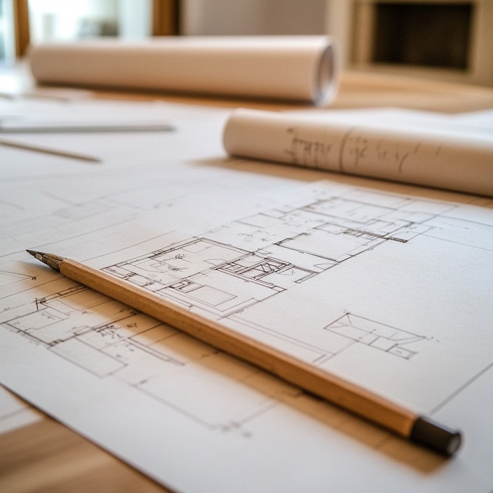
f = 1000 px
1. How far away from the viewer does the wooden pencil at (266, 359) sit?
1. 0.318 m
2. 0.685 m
1
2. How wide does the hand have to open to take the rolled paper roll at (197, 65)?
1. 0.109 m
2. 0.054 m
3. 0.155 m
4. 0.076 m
2
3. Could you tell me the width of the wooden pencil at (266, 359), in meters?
0.007 m
